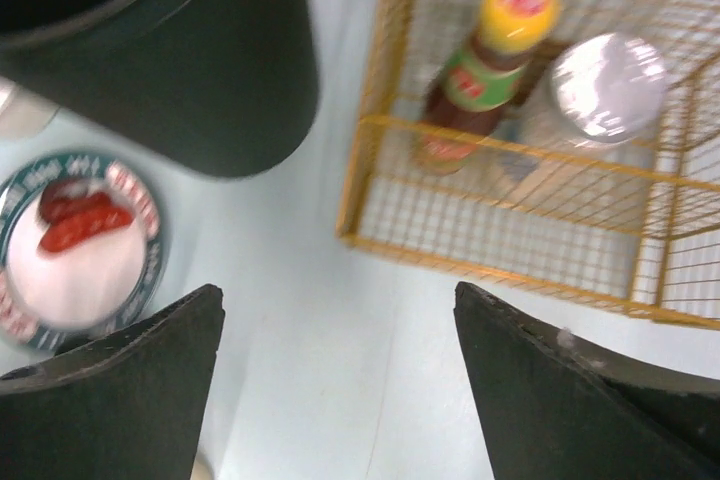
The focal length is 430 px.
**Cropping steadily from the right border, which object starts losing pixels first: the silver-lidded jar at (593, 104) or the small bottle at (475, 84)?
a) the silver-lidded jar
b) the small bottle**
a

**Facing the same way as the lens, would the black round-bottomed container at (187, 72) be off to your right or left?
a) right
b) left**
b

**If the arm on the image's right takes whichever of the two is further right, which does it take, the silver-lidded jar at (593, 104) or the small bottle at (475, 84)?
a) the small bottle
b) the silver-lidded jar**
b

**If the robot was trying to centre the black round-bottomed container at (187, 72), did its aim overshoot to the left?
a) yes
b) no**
b

